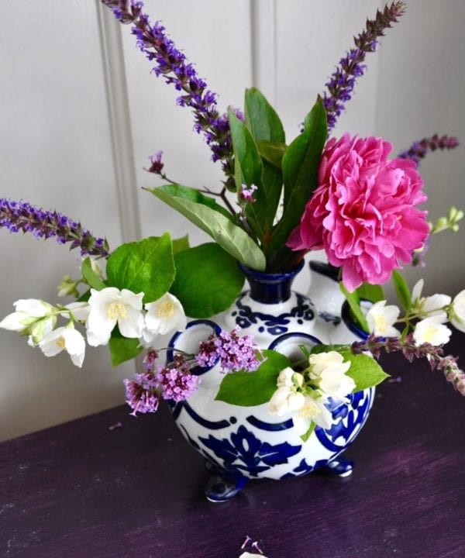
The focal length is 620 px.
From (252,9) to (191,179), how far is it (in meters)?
0.19

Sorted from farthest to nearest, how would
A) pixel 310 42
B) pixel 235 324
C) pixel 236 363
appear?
pixel 310 42, pixel 235 324, pixel 236 363

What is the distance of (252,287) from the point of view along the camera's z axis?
550mm

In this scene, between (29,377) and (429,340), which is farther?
(29,377)

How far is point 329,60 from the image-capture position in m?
0.73

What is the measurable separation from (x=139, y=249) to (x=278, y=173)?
5.4 inches

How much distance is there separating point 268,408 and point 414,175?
214 millimetres

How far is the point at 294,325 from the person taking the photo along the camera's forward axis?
0.54m

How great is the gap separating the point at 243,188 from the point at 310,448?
0.75ft

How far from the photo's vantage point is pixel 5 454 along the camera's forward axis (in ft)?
2.22

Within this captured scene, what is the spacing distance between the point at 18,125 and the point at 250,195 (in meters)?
0.30

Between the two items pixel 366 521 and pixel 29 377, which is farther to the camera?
pixel 29 377

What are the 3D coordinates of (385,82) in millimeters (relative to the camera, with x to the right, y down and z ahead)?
(193, -247, 787)

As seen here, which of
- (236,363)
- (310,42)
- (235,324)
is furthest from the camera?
(310,42)

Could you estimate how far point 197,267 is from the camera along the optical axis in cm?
53

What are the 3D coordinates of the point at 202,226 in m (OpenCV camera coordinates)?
(-0.02, -0.04, 0.49)

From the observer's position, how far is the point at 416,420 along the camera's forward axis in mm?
698

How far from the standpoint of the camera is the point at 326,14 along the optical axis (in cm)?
71

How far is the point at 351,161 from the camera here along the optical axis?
0.45 m

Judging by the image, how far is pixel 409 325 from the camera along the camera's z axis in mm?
546

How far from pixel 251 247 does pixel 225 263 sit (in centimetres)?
4

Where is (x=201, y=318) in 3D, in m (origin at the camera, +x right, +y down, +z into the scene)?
(-0.03, 0.03, 0.54)

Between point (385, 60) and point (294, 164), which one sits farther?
point (385, 60)
